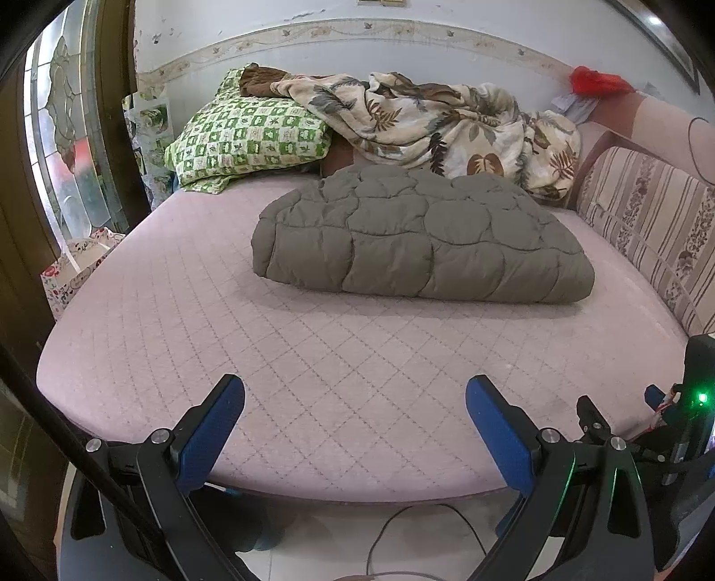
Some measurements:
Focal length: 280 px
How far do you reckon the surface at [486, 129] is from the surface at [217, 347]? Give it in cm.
88.3 cm.
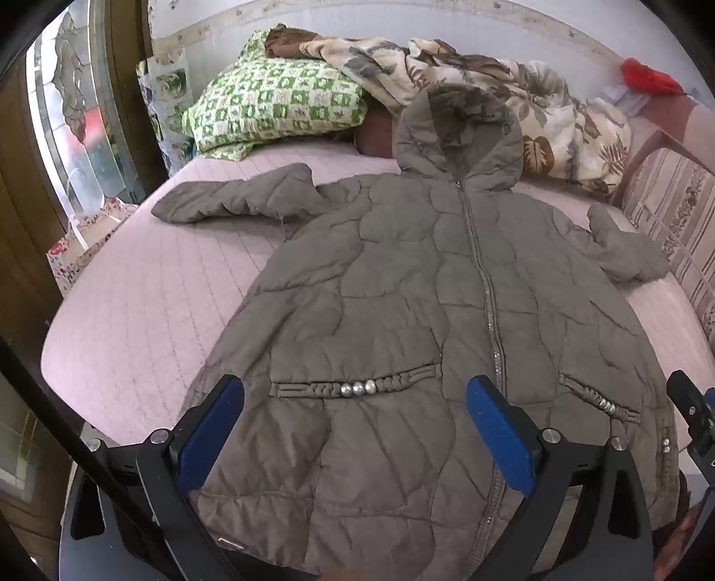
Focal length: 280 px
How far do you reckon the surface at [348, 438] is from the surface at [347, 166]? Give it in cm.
56.8 cm.
